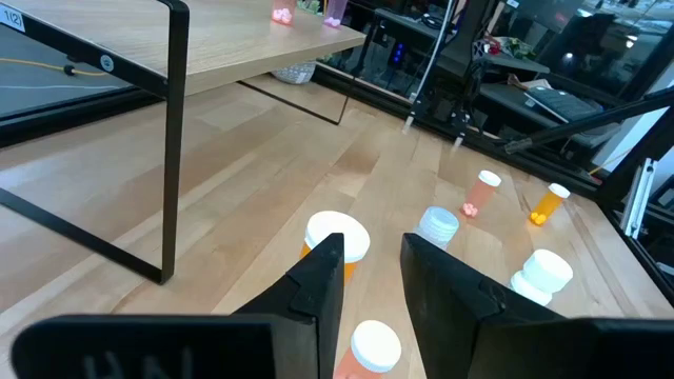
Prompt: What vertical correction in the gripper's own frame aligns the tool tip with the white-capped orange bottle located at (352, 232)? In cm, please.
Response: down: 5.4 cm

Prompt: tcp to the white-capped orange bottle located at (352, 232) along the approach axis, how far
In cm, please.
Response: 12.4 cm

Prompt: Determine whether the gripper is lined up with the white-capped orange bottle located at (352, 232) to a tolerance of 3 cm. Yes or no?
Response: no

